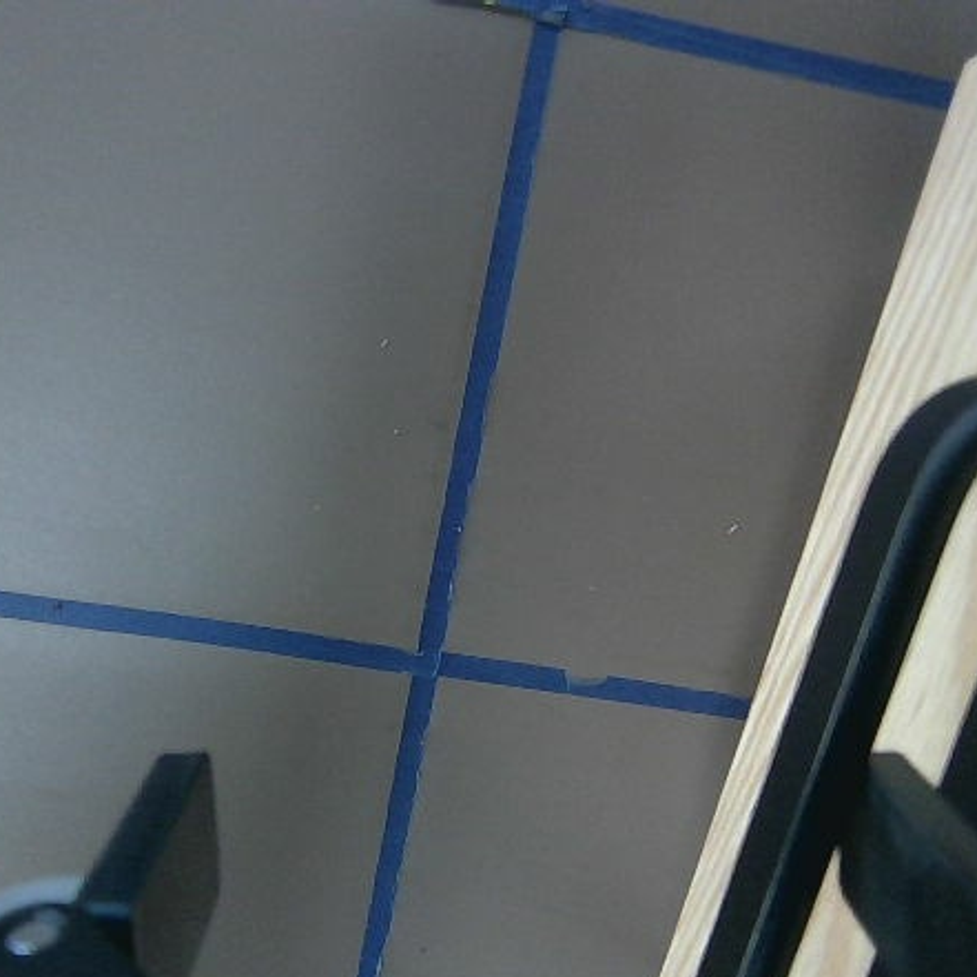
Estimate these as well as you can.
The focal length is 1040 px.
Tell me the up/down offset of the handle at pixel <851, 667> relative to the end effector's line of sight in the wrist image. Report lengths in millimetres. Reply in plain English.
On the wrist cam picture, the handle at pixel <851, 667> is away from where the fingers aim, vertically, by 28mm up.

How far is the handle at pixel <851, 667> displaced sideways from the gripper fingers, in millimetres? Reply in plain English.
The left/right displacement of the handle at pixel <851, 667> relative to the tool tip is 39mm right.

